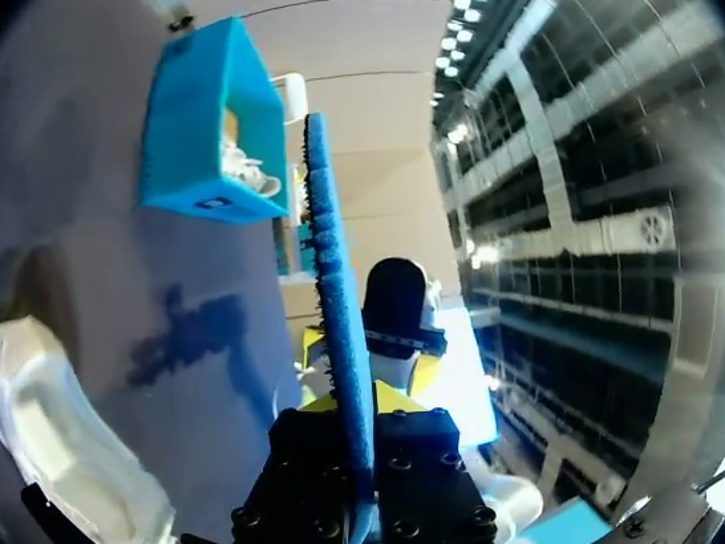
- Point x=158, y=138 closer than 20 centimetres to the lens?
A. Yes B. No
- B.
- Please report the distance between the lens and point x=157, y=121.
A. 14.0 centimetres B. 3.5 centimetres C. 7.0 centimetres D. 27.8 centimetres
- D.
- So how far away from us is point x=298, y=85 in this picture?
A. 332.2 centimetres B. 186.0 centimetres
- B.
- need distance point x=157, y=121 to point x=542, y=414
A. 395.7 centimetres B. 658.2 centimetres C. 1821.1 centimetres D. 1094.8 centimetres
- B.
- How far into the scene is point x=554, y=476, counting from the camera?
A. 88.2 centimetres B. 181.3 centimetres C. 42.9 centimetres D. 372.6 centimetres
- D.
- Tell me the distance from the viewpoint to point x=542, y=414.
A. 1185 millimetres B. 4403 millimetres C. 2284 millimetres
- B.
